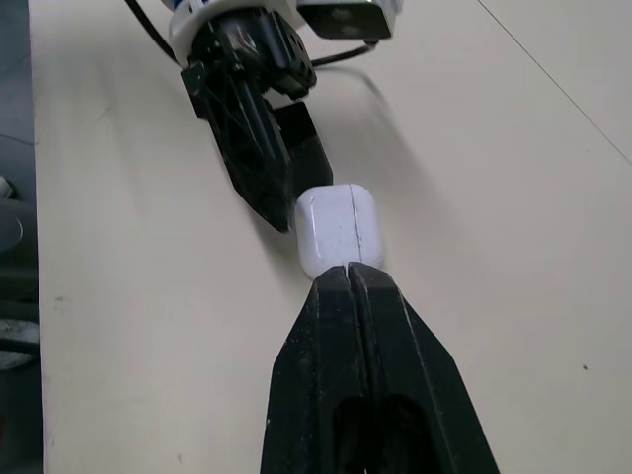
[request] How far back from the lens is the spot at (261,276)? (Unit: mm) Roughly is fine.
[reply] 205
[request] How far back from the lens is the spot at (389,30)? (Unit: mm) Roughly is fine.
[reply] 169
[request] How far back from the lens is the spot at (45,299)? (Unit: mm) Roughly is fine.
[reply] 189
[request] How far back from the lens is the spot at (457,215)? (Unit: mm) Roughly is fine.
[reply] 239
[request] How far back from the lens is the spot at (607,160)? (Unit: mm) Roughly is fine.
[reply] 273
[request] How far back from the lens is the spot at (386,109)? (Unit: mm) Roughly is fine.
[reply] 276
